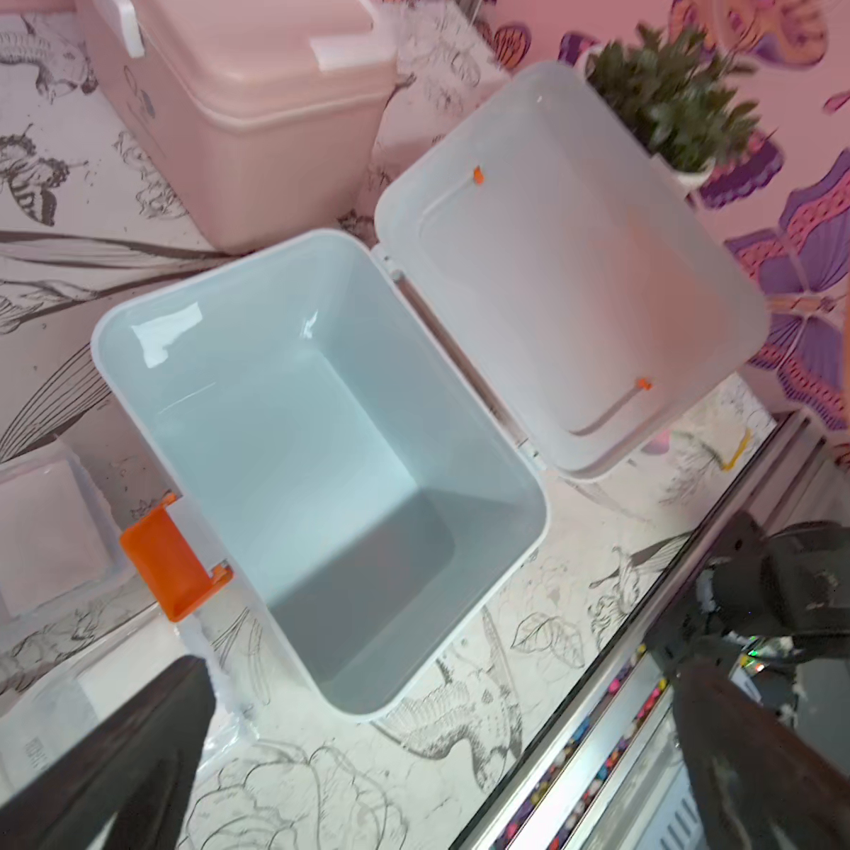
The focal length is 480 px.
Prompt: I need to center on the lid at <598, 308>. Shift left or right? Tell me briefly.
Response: My answer: right.

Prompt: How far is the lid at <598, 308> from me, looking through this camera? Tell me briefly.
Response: Around 12.4 inches.

